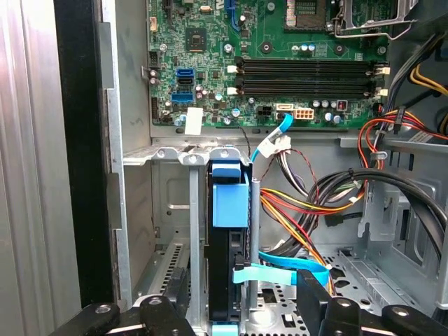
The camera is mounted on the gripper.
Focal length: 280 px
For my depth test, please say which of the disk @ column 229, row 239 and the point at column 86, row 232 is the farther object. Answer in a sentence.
Of the pair the disk @ column 229, row 239 and the point at column 86, row 232, the one farther out is the disk @ column 229, row 239.
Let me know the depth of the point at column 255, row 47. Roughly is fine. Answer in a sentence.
The point at column 255, row 47 appears at a camera distance of 28cm.
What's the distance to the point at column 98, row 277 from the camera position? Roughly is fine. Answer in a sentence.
Looking through the camera, the point at column 98, row 277 is about 15cm away.
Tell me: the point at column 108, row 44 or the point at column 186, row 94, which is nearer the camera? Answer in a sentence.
In the depth comparison of the point at column 108, row 44 and the point at column 186, row 94, the closer one is the point at column 108, row 44.
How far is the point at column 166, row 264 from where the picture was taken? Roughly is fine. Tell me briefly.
The depth of the point at column 166, row 264 is 27cm.
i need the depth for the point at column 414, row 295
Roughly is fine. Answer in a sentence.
The distance between the lens and the point at column 414, row 295 is 24cm.
